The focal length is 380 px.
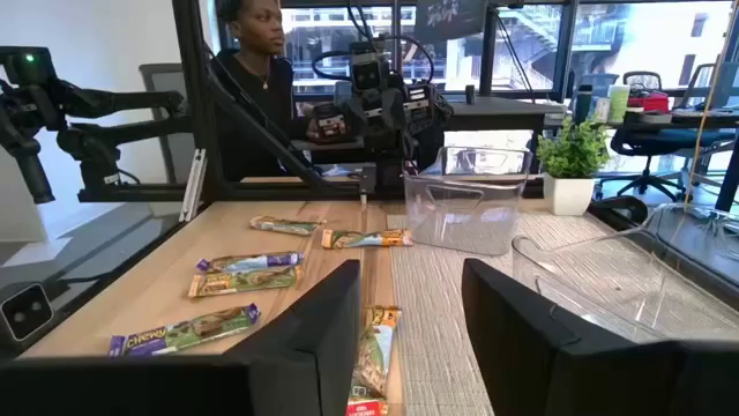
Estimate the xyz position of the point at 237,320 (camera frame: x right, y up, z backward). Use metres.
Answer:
(-0.138, -0.112, -0.376)

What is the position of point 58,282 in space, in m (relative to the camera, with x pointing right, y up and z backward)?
(-0.367, -0.084, -0.430)

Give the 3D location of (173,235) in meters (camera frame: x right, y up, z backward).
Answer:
(-0.328, -0.041, -0.610)

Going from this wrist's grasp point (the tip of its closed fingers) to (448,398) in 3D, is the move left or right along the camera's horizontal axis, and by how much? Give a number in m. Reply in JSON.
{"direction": "right", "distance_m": 0.049}

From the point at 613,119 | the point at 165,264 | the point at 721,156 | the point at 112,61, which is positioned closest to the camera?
the point at 165,264

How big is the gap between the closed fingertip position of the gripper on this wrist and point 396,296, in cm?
33.3

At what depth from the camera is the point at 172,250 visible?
549mm

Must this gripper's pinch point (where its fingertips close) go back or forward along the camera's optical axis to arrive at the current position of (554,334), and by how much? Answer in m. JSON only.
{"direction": "back", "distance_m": 0.048}

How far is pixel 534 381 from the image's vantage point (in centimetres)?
6.4

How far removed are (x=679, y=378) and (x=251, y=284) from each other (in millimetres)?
457

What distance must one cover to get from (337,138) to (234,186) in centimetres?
29.0

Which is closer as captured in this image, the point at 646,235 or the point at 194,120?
the point at 646,235

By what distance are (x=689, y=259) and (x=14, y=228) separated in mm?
2474

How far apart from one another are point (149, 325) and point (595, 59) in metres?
3.71

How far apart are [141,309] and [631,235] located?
0.68 meters

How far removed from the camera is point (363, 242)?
55.7cm

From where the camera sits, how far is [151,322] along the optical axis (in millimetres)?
386

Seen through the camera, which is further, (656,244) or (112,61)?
(112,61)

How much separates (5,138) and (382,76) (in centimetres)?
55.7

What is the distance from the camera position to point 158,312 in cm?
40.2

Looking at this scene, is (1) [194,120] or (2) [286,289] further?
(1) [194,120]

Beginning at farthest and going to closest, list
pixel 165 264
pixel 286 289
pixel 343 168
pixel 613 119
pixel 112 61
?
pixel 613 119 > pixel 112 61 > pixel 343 168 > pixel 165 264 > pixel 286 289

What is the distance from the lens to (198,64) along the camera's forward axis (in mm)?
661

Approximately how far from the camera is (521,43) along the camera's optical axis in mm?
3152

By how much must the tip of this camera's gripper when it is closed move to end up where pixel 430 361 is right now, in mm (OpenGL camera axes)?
(40, -117, -225)

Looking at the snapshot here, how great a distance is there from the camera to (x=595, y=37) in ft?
10.04

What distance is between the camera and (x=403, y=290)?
1.451 ft
